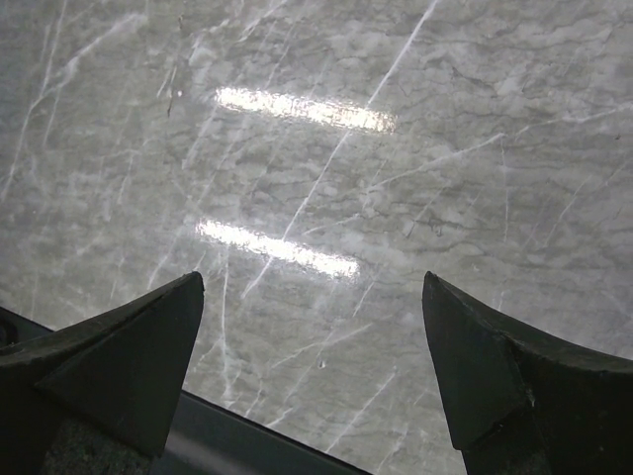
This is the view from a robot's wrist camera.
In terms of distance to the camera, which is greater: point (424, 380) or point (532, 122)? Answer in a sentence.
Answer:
For point (424, 380) versus point (532, 122), the deeper object is point (424, 380).
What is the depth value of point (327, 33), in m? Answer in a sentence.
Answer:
The depth of point (327, 33) is 0.271 m.
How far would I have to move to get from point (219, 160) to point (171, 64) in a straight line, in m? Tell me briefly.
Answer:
Straight-line distance, point (219, 160) to point (171, 64): 0.090 m.
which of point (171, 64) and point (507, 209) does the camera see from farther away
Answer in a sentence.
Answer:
Measured from the camera, the farther of point (171, 64) and point (507, 209) is point (171, 64).
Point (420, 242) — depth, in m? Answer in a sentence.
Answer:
The depth of point (420, 242) is 0.267 m.
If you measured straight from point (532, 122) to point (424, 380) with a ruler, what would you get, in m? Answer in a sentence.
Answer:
A straight line from point (532, 122) to point (424, 380) would be 0.186 m long.
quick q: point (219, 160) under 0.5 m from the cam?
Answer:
Yes.
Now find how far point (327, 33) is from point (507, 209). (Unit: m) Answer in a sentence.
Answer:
Going straight from point (507, 209) to point (327, 33) covers 0.171 m.
